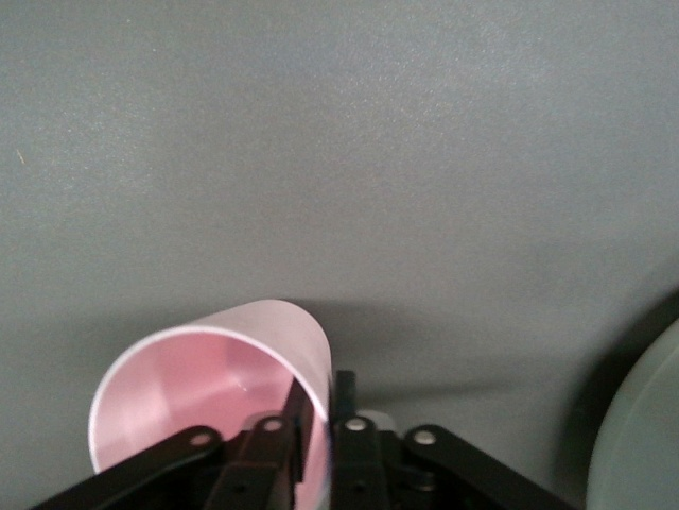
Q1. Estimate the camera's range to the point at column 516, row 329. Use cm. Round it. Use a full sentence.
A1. Measured from the camera, the point at column 516, row 329 is 21 centimeters away.

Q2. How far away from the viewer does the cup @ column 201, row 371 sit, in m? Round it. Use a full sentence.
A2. The z-distance from the camera to the cup @ column 201, row 371 is 0.19 meters.

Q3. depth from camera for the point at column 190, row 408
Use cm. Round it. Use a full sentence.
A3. From the viewpoint of this photo, the point at column 190, row 408 is 17 centimeters away.

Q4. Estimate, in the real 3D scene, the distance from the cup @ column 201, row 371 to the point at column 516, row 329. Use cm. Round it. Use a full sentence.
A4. distance from the cup @ column 201, row 371 to the point at column 516, row 329 is roughly 16 centimeters

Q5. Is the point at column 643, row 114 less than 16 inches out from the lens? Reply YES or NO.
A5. YES

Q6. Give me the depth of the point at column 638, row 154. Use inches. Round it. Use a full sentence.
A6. From where the picture was taken, the point at column 638, row 154 is about 8 inches away.

